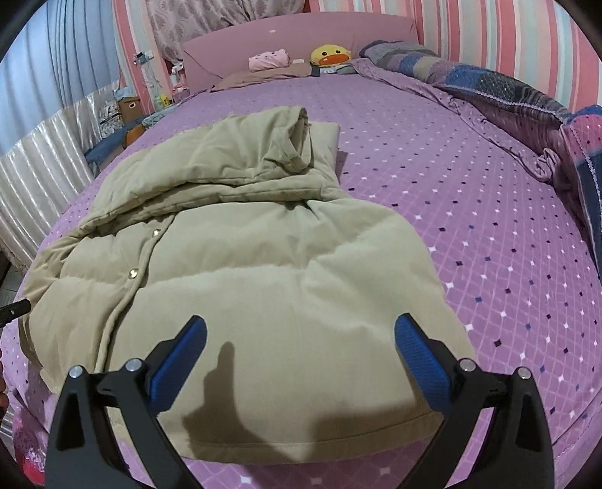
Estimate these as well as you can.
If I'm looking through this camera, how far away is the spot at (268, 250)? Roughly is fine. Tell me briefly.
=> Roughly 21 centimeters from the viewpoint.
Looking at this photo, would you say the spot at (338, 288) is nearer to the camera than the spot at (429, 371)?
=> No.
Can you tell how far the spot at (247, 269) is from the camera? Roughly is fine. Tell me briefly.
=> 20 centimeters or so.
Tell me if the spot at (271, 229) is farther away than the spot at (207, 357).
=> Yes.
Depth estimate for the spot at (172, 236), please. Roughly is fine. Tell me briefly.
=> Approximately 25 centimeters.
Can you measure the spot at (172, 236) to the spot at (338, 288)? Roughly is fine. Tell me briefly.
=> Around 20 centimeters.
